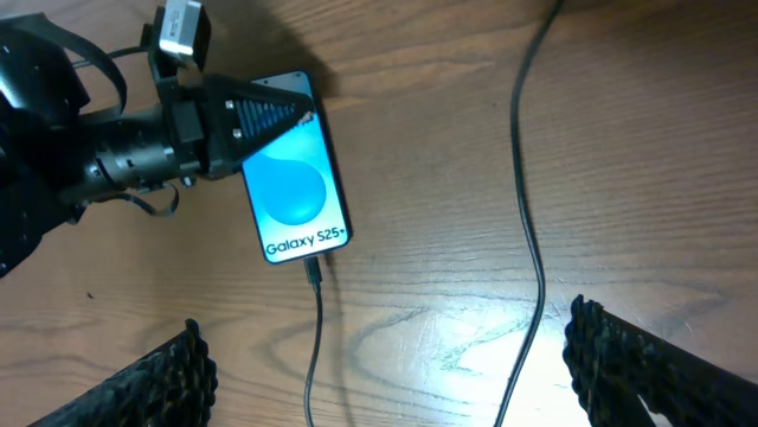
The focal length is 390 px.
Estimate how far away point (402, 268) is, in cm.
32.1
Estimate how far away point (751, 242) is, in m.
0.227
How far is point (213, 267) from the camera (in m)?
0.410
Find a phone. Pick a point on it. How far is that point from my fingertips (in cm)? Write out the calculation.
Where the fingertips would meet: pixel (374, 353), depth ≈ 9.5 cm
Phone: pixel (290, 176), depth ≈ 33.3 cm
Ahead = object depth − fingertip depth = 33.3 − 9.5 = 23.8 cm
Right of the fingertips ≈ -7.3 cm
Down from the fingertips ≈ -6.6 cm
Distance = √(ahead² + right² + down²) = √(23.8² + (-7.3)² + (-6.6)²) = 25.8 cm
